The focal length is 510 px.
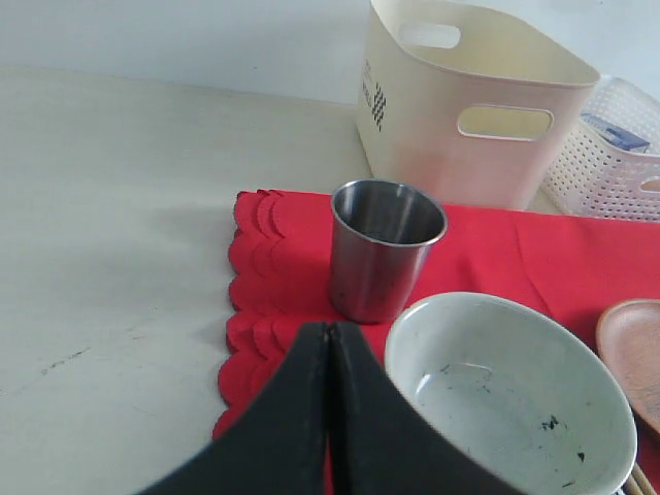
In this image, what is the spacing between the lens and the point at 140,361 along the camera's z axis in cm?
30.5

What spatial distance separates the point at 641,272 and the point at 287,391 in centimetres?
44.9

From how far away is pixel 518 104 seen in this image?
16.20 inches

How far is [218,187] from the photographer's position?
472 mm

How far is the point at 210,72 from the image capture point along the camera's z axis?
0.645 meters

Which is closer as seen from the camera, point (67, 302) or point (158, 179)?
point (67, 302)

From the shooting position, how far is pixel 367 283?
0.315 m

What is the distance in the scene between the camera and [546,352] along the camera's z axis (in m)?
0.305

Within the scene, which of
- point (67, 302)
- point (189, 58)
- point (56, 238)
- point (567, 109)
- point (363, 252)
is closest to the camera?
point (363, 252)

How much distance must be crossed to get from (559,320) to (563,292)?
34 millimetres

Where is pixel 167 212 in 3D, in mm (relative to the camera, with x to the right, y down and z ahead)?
(-135, -10, 428)

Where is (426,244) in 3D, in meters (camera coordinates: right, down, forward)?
(0.058, 0.012, 0.297)

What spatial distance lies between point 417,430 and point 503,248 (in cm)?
38.9

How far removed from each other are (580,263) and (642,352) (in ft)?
0.319

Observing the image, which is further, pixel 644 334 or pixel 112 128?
pixel 112 128

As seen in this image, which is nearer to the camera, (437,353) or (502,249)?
(437,353)

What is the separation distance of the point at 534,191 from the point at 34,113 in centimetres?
51.2

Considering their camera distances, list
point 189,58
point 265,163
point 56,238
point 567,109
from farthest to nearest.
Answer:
point 189,58 → point 265,163 → point 567,109 → point 56,238

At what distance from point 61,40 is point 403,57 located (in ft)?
1.415

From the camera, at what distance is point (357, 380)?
3.48 inches

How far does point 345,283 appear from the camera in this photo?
32.7cm

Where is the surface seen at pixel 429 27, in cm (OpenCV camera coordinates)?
(12.2, -23.7, 61.3)

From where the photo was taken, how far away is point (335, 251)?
32.6cm
